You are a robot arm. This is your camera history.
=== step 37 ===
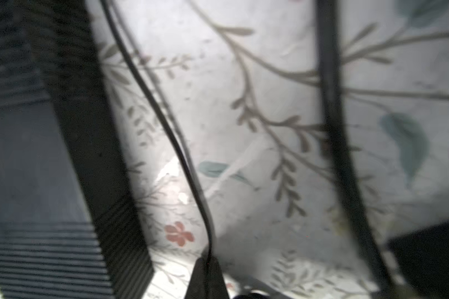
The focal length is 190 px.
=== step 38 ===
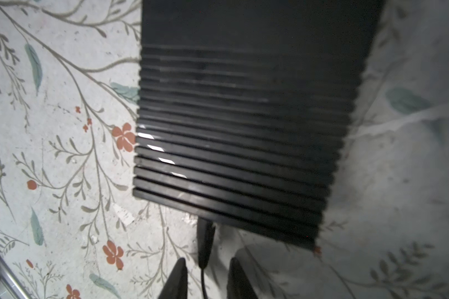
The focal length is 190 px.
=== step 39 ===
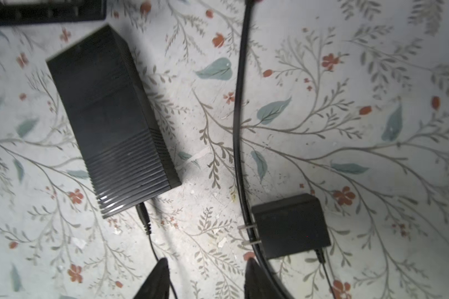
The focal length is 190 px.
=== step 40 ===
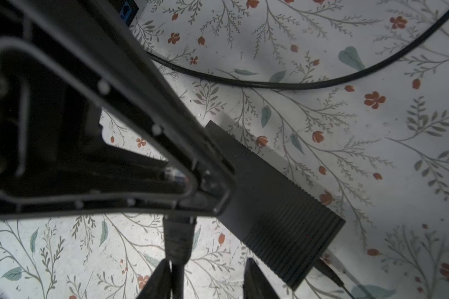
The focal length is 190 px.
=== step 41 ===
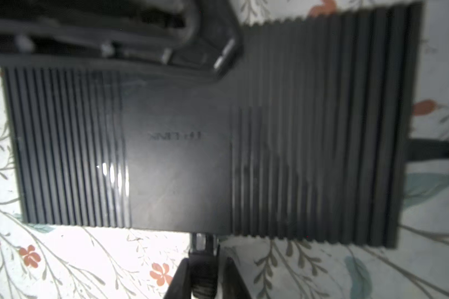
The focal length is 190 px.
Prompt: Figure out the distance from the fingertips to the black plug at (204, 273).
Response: Approx. 1.5 cm

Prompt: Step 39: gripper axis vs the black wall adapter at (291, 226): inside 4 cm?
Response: No

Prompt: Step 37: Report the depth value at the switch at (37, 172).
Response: Approx. 6.3 cm

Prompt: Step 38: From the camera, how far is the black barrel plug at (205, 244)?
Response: Approx. 9.1 cm

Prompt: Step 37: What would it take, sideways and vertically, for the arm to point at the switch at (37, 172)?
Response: 5.7 cm to the left, then 5.6 cm up

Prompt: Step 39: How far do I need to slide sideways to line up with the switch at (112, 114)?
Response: 7.8 cm to the left

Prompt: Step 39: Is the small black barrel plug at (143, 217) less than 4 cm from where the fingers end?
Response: No

